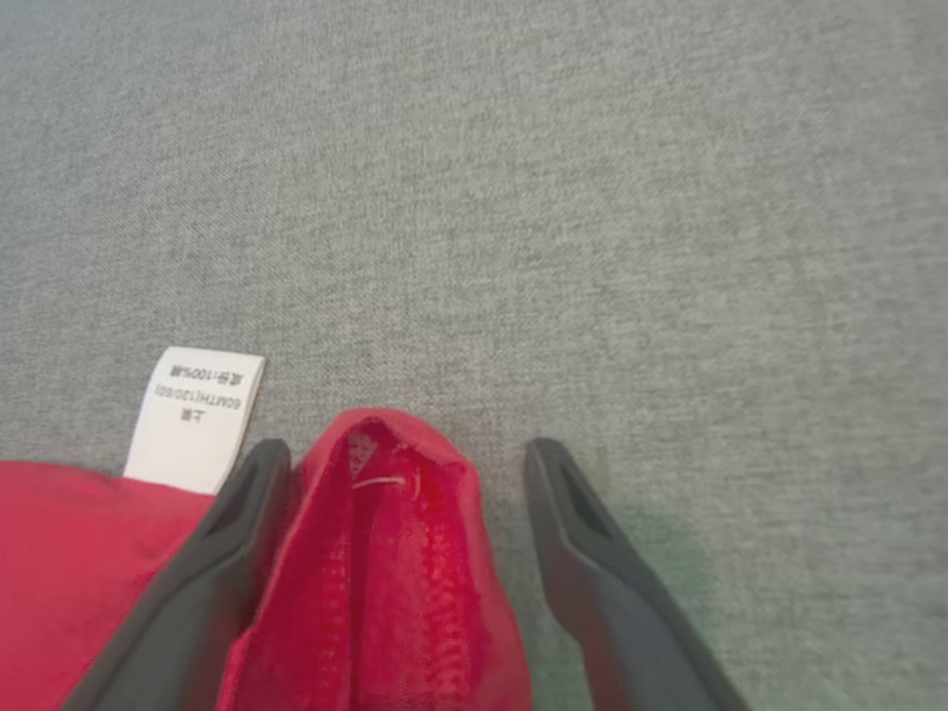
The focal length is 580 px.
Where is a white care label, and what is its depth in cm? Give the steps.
Pixel: (196, 419)
Edges: (174, 487), (213, 349)
Apparent span = √((213 - 174)² + (487 - 349)²) = 143 px
Actual span ≈ 3.0 cm
Depth = focal length · actual span / apparent span = 580 · 3.0 / 143 = 12.2 cm
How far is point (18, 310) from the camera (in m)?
0.148
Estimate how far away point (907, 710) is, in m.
0.077
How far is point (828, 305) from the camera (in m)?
0.094
